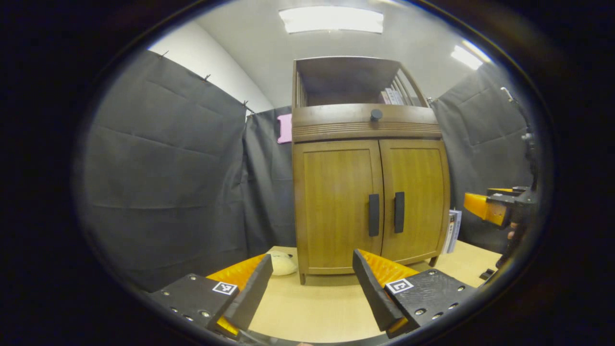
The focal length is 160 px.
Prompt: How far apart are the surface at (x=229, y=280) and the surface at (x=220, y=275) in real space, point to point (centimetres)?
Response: 1.0 cm

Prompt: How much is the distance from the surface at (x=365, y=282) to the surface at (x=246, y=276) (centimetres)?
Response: 8.8 cm

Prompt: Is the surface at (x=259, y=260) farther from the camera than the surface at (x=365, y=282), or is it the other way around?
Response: the surface at (x=259, y=260)

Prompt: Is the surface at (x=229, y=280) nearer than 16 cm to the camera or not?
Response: yes

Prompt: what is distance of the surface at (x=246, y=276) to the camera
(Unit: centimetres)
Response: 8.5 cm

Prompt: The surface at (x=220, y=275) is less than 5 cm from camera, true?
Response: no

